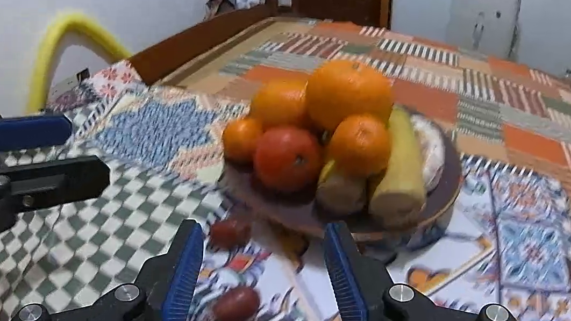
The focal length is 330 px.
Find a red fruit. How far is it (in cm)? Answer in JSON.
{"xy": [290, 160], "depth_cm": 21.7}
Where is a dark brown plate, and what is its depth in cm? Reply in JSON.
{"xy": [298, 214], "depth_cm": 22.1}
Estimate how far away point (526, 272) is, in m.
0.168
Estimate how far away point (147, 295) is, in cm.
7.4
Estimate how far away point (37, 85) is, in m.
1.067
